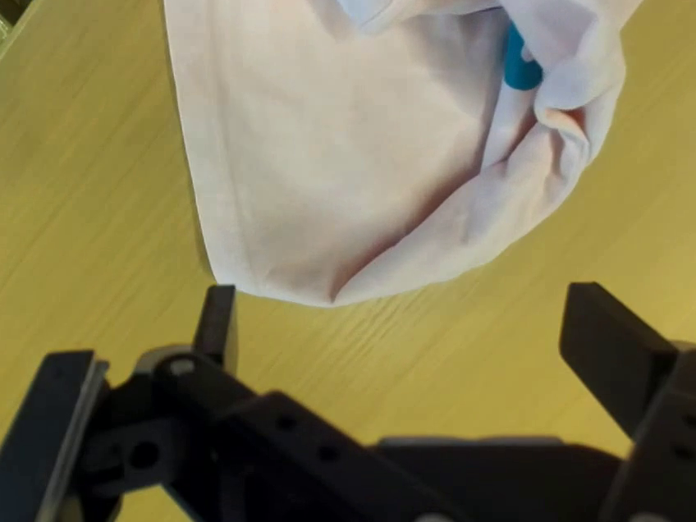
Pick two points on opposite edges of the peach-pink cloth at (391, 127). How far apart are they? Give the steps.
True size ≈ 18.8 cm
Edge pixels: (182, 127), (609, 127)
Size in pixels = 609 - 182 = 427 px
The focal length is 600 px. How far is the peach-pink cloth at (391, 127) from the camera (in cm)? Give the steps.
Depth = focal length · true size / size in pixels = 600 · 18.8 / 427 = 26.4 cm
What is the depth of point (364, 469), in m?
0.080
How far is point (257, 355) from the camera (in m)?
0.316
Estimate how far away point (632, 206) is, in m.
0.329
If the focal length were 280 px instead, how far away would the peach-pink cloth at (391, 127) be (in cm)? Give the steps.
Depth = focal length · true size / size in pixels = 280 · 18.8 / 427 = 12.3 cm
